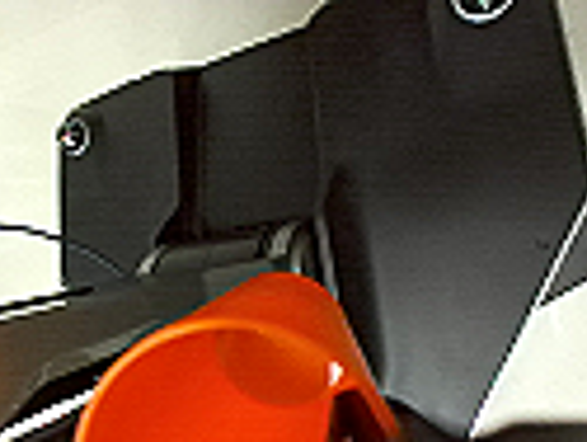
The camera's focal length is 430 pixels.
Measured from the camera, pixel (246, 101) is 0.546 meters away.
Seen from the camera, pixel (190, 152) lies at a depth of 0.553 meters.
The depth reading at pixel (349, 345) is 0.118 meters.
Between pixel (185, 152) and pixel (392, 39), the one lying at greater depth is pixel (185, 152).
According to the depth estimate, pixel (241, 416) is 0.151 meters from the camera.
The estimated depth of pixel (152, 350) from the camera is 0.117 meters.
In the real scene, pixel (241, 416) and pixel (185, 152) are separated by 0.441 meters, point to point.
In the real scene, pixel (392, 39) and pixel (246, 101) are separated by 0.203 meters, point to point.
